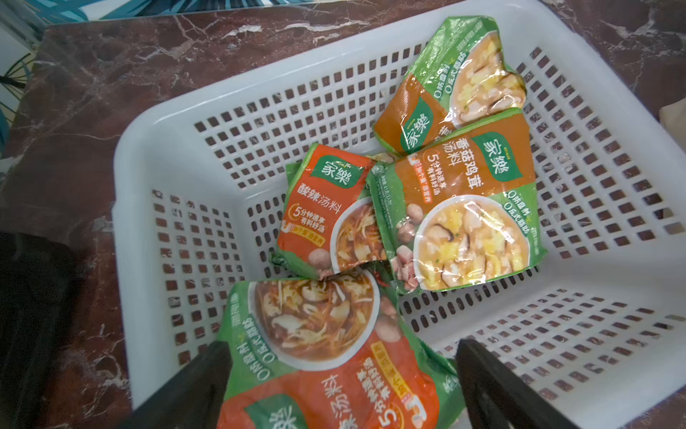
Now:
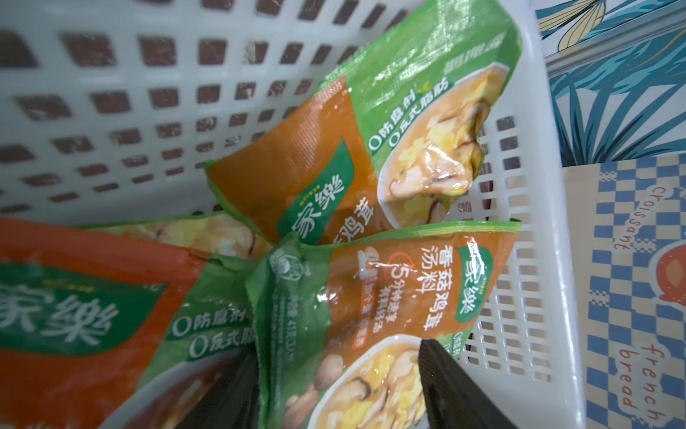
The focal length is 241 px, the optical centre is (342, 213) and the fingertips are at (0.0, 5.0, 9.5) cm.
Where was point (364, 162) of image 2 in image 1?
[436, 105]
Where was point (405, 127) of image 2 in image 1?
[452, 81]
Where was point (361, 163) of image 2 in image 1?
[434, 106]
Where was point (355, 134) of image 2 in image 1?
[425, 92]
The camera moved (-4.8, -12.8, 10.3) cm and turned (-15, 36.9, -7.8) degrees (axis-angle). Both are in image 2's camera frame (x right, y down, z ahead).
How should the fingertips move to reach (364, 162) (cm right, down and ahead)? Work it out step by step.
Match in image 1: (436, 105)
Lens distortion: small, but non-square pixels can throw off triangulation
Estimated depth ≈ 10.1 cm
Right of the camera = (x - centre x) * depth / focal length = (364 - 342) * 10.1 / 241 = 0.9 cm
Down from the camera = (y - centre y) * depth / focal length = (162 - 213) * 10.1 / 241 = -2.1 cm
From the fingertips = (right, down, depth) - fingertips = (0.9, -2.1, 10.1) - (0.0, 5.0, 9.5) = (0.9, -7.1, 0.6) cm
Between the fingers? no
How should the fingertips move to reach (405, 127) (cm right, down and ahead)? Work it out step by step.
Match in image 1: (452, 81)
Lens distortion: small, but non-square pixels can throw off triangulation
Estimated depth ≈ 9.9 cm
Right of the camera ≈ 2.6 cm
Down from the camera ≈ -3.3 cm
From the fingertips = (right, down, depth) - fingertips = (2.6, -3.3, 9.9) - (0.0, 5.0, 9.5) = (2.6, -8.3, 0.4) cm
Between the fingers? no
